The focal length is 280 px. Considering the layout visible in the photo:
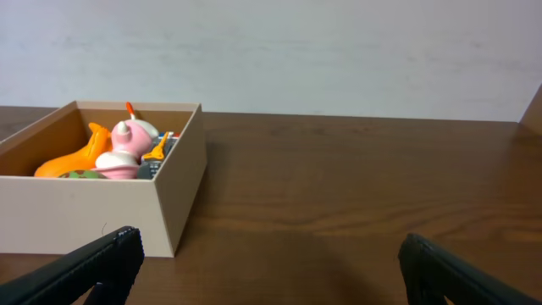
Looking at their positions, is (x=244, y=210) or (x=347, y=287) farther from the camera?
(x=244, y=210)

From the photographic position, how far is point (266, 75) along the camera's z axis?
0.57 meters

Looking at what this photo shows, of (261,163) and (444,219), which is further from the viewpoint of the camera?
(261,163)

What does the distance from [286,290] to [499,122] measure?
62.9cm

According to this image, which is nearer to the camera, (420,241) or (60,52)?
(420,241)

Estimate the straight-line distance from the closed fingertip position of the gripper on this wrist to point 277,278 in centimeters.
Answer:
19.6

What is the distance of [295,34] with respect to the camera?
20.87 inches

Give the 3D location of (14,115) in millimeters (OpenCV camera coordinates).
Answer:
(-550, -77, 590)

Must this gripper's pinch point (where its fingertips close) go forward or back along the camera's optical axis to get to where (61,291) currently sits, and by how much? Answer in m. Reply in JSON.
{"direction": "back", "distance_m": 0.033}

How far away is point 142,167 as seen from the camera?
309 mm

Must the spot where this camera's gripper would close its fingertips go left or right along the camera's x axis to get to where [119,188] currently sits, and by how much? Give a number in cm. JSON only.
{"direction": "left", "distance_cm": 12.9}

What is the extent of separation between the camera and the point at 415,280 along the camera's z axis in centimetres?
8.7

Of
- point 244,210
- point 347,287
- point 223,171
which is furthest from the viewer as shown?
point 223,171

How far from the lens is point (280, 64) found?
56.1cm

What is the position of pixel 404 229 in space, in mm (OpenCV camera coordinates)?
(162, 93, 326)

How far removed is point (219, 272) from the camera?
0.27 metres

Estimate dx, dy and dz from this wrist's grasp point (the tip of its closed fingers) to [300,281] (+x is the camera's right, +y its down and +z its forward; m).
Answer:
(0.031, 0.091, 0.170)

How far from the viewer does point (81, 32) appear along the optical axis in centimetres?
54.2

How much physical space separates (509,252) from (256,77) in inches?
18.94

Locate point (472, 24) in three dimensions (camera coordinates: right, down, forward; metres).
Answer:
(0.383, -0.239, 0.510)

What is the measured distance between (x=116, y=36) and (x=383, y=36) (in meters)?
0.52

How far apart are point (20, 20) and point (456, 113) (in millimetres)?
920

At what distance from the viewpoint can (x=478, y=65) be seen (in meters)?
0.55

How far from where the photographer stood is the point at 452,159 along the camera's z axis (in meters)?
0.46

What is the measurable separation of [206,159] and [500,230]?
400mm

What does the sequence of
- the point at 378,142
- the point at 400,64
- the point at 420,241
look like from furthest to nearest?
the point at 400,64
the point at 378,142
the point at 420,241

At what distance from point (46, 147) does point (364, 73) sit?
55.0cm
